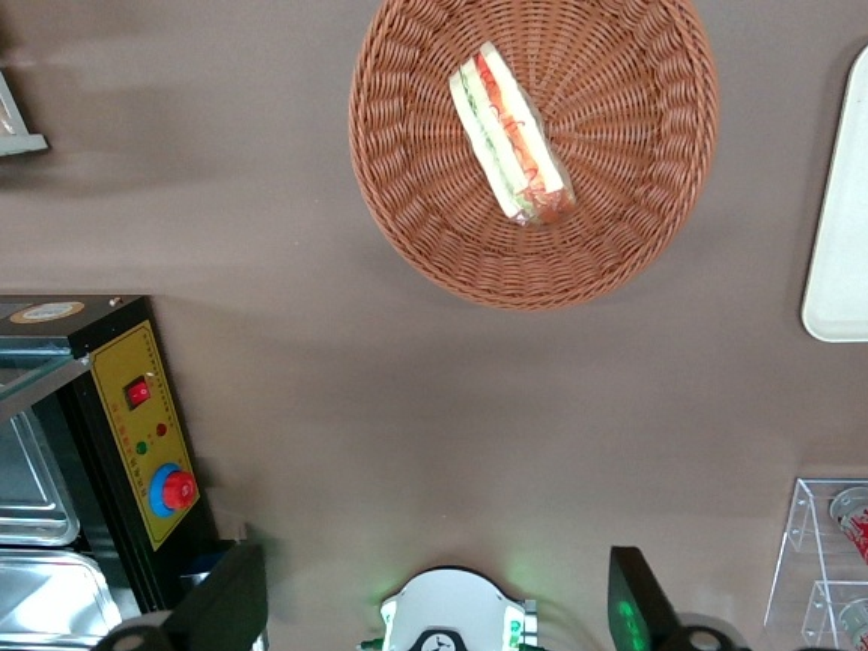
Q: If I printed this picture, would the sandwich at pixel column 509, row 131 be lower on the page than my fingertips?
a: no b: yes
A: a
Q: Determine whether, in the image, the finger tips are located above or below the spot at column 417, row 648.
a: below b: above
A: b
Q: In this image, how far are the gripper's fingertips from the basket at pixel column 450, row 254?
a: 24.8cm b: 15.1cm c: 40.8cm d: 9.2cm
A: c
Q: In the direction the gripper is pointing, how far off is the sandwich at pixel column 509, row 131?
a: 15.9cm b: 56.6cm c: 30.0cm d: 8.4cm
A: c
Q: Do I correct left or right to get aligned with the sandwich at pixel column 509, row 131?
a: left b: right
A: b
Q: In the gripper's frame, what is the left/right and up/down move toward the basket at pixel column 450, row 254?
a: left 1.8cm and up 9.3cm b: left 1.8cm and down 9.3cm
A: a
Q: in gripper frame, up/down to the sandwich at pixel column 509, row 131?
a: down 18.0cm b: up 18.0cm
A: b
